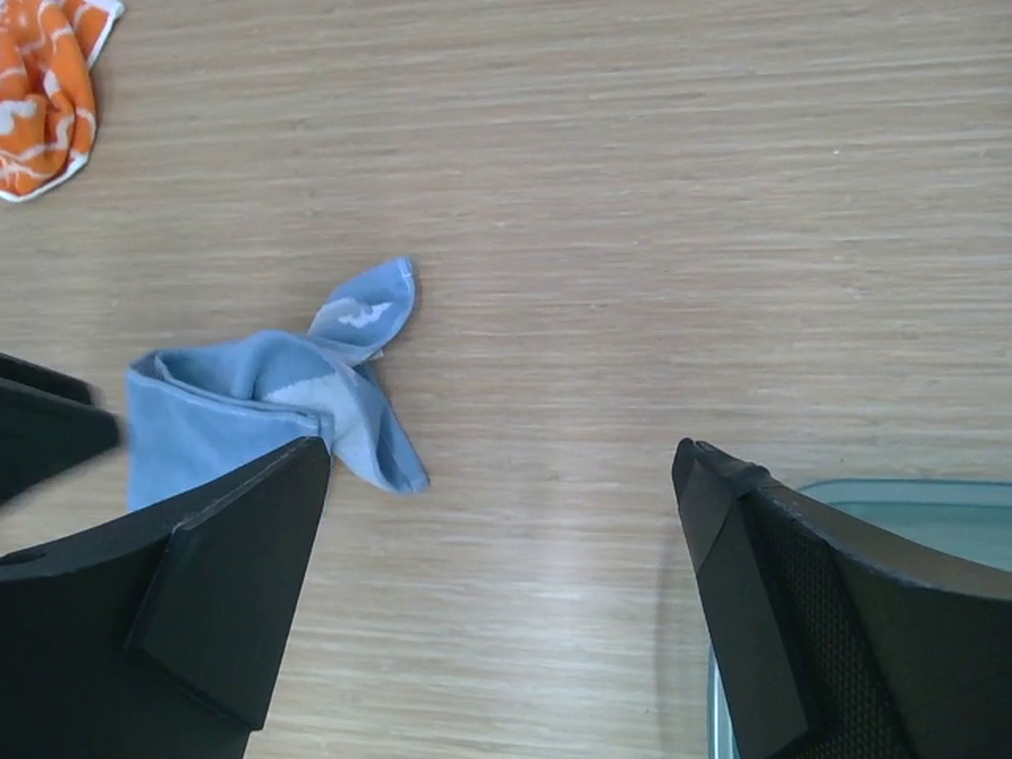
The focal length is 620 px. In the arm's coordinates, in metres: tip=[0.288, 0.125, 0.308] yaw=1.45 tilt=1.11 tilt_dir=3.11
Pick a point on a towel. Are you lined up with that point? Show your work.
Towel: pixel (212, 407)
Spot straight below the gripper: (577, 497)
Offset right in the picture ≈ -0.249 m
Offset up in the picture ≈ 0.058 m
Picture right, in the arm's axes = (cos(yaw), sin(yaw)) = (cos(1.45), sin(1.45)) = (0.121, 0.993)
Picture up, in the arm's axes = (-sin(yaw), cos(yaw)) = (-0.993, 0.121)
Move = offset right · picture right + offset up · picture up = -0.249 · (0.121, 0.993) + 0.058 · (-0.993, 0.121) = (-0.088, -0.240) m
New position = tip + move = (0.288, 0.125) + (-0.088, -0.240) = (0.200, -0.115) m
Length of the move = √((-0.088)² + (-0.240)²) = 0.256 m
Lined up (within 0.02 m)? 0.256 ≥ 0.02, so no
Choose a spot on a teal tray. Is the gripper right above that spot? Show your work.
Teal tray: pixel (954, 517)
Spot straight below the gripper: (577, 497)
Offset right in the picture ≈ 0.240 m
Offset up in the picture ≈ -0.013 m
Picture right, in the arm's axes = (cos(yaw), sin(yaw)) = (cos(1.45), sin(1.45)) = (0.121, 0.993)
Picture up, in the arm's axes = (-sin(yaw), cos(yaw)) = (-0.993, 0.121)
Move = offset right · picture right + offset up · picture up = 0.240 · (0.121, 0.993) + (-0.013) · (-0.993, 0.121) = (0.042, 0.237) m
New position = tip + move = (0.288, 0.125) + (0.042, 0.237) = (0.330, 0.362) m
Length of the move = √(0.042² + 0.237²) = 0.241 m
Lined up (within 0.02 m)? 0.241 ≥ 0.02, so no
